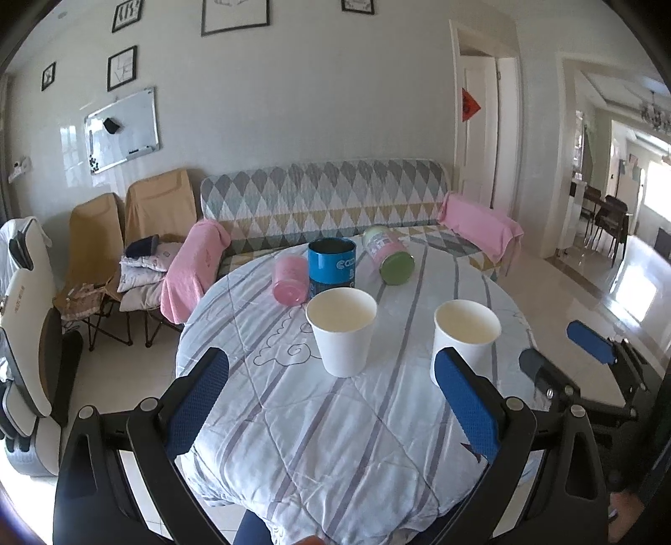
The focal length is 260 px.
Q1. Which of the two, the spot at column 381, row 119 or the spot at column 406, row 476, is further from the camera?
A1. spot at column 381, row 119

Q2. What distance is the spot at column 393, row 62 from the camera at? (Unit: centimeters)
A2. 124.3

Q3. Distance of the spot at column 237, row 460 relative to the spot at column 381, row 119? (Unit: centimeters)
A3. 178.4

